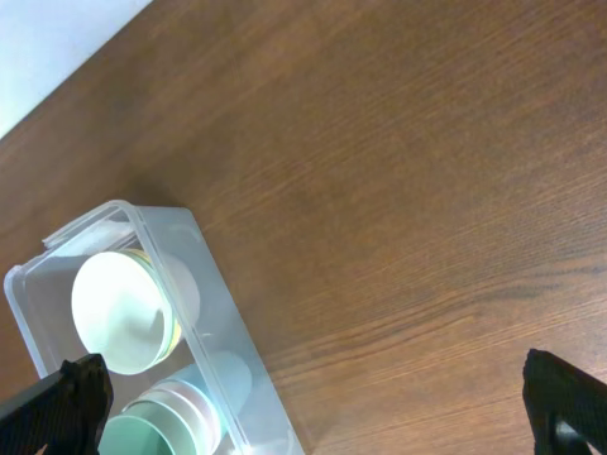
<question>How far back from the lens is the surface at column 323, row 143 in meters?</question>
<answer>0.378 m</answer>
<question>From where this photo was taken, how far away is the surface at column 208, row 28 in meters?</question>
<answer>0.411 m</answer>
<question>Looking at this photo, what's the depth of the surface at column 569, row 43 in meters?</question>
<answer>0.301 m</answer>
<question>distance from camera to the surface at column 329, row 42 in meters?</question>
<answer>0.367 m</answer>
